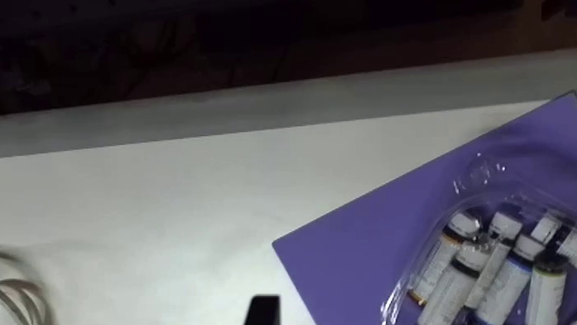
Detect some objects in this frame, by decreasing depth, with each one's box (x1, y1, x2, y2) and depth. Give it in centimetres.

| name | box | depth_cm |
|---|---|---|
| small white vial | [408, 212, 480, 306] | 45.5 |
| small white vial | [464, 211, 522, 309] | 44.5 |

